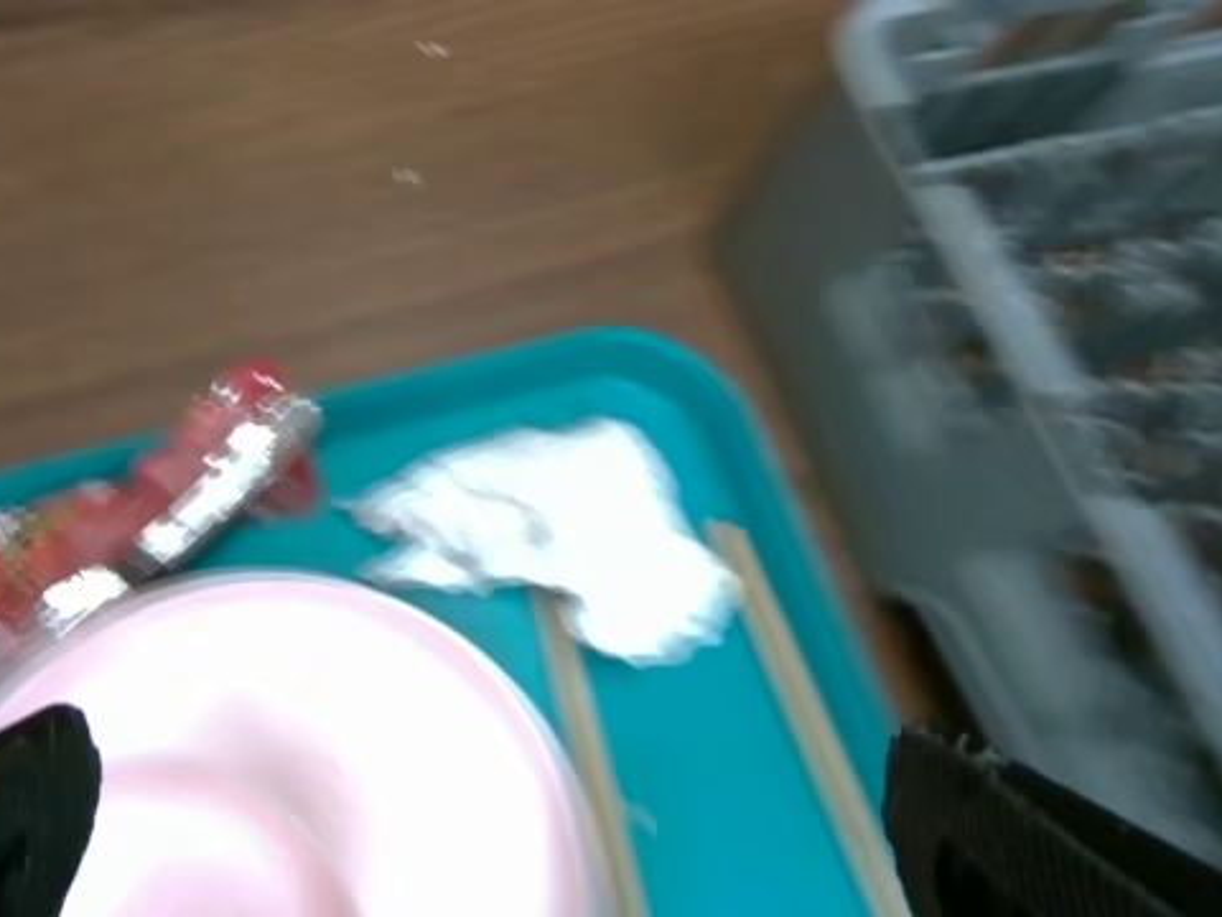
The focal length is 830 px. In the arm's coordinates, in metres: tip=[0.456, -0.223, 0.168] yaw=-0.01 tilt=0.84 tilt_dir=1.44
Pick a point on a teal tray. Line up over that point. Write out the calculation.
Teal tray: at (739, 854)
Going straight down, the gripper lands at: (415, 775)
Offset right in the image ~ 0.102 m
Offset up in the image ~ -0.023 m
Image right, in the arm's axes = (cos(yaw), sin(yaw)) = (cos(-0.01), sin(-0.01)) = (1.000, -0.010)
Image up, in the arm's axes = (-sin(yaw), cos(yaw)) = (0.010, 1.000)
Move = offset right * image right + offset up * image up = 0.102 * (1.000, -0.010) + (-0.023) * (0.010, 1.000) = (0.102, -0.024) m
Goal = tip + move = (0.456, -0.223) + (0.102, -0.024) = (0.558, -0.247) m
Distance to move = sqrt(0.102**2 + (-0.024)**2) = 0.105 m
Lined up before the move (within 0.02 m)? 0.105 >= 0.02, so no
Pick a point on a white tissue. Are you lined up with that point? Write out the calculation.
White tissue: at (535, 508)
Going straight down, the gripper lands at: (415, 775)
Offset right in the image ~ 0.032 m
Offset up in the image ~ 0.076 m
Image right, in the arm's axes = (cos(yaw), sin(yaw)) = (cos(-0.01), sin(-0.01)) = (1.000, -0.010)
Image up, in the arm's axes = (-sin(yaw), cos(yaw)) = (0.010, 1.000)
Move = offset right * image right + offset up * image up = 0.032 * (1.000, -0.010) + 0.076 * (0.010, 1.000) = (0.033, 0.076) m
Goal = tip + move = (0.456, -0.223) + (0.033, 0.076) = (0.489, -0.147) m
Distance to move = sqrt(0.033**2 + 0.076**2) = 0.083 m
Lined up (within 0.02 m)? 0.083 >= 0.02, so no
